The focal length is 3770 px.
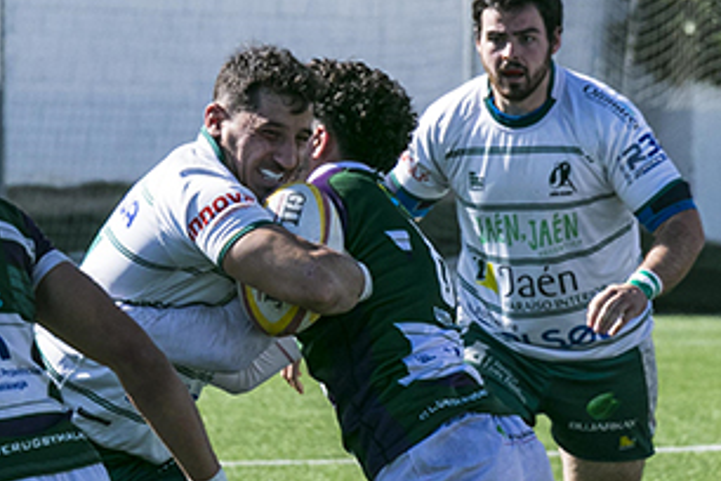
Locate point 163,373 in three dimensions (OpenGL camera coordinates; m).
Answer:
(-0.39, -0.27, -7.52)

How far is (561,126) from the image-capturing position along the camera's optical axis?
1219cm

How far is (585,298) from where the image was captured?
1222 centimetres

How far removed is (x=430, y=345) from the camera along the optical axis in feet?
28.2

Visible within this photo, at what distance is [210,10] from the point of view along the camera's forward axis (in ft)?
149

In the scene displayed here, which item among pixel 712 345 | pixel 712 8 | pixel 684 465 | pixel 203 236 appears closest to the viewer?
pixel 203 236

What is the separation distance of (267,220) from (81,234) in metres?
32.8

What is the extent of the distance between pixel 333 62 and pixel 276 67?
0.67 meters

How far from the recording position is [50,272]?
7.47 m

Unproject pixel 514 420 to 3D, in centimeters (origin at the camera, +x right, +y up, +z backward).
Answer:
(36, -42, -871)

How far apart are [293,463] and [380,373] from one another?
38.9ft

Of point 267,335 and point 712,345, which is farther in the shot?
point 712,345

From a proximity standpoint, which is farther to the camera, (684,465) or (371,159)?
(684,465)

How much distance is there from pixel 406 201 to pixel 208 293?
3.54 metres

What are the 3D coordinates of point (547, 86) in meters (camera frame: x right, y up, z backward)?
(0.62, 0.51, -12.37)

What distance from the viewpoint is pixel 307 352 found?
8.74m

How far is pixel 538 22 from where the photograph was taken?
469 inches

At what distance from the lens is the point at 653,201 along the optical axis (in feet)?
38.6

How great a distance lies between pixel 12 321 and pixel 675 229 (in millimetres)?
4647

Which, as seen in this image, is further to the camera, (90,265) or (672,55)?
(672,55)

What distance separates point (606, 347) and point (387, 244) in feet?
12.0

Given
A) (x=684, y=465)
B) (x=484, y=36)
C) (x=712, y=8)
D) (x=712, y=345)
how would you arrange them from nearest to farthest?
(x=484, y=36)
(x=684, y=465)
(x=712, y=345)
(x=712, y=8)

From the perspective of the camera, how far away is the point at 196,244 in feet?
27.6
